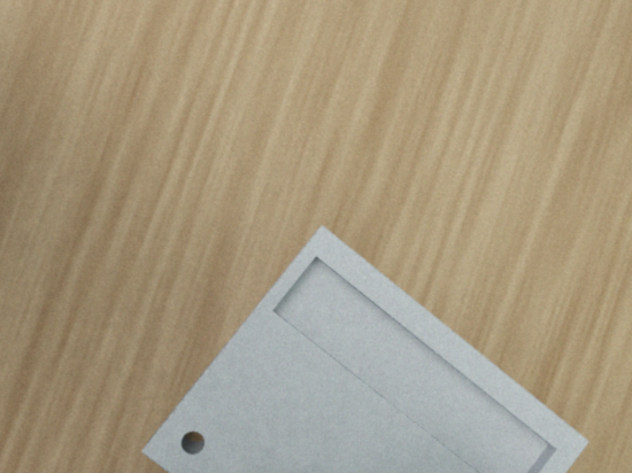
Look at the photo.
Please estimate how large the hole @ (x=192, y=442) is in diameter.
0.9cm
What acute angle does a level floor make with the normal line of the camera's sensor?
84 degrees
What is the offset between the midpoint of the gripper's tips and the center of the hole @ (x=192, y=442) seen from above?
4.3cm
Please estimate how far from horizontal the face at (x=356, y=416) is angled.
0 degrees
